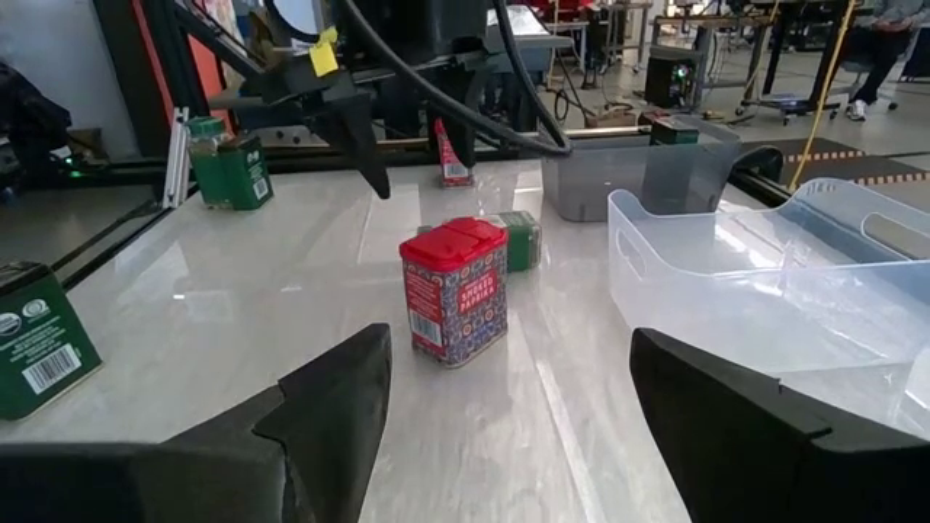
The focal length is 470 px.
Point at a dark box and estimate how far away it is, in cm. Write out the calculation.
Position in the image: (35, 342)
Edges: (50, 269), (50, 400)
Span in the image = 400 - 269 = 131 px
Physical span ≈ 8.2 cm
Depth = focal length × physical span / span in the image = 470 × 8.2 / 131 = 29.4 cm
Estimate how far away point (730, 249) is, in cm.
43.3
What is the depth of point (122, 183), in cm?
70.3
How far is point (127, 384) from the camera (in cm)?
29.9
